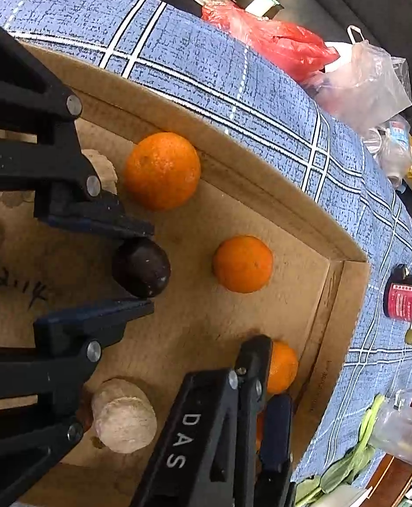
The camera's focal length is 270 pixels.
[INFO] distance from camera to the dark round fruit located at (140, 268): 113 mm
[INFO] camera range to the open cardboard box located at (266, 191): 146 mm
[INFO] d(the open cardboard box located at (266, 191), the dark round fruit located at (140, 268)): 81 mm
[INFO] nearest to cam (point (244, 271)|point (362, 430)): point (244, 271)
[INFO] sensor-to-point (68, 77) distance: 91 mm
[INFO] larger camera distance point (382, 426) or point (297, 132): point (382, 426)
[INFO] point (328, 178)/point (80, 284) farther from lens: point (328, 178)
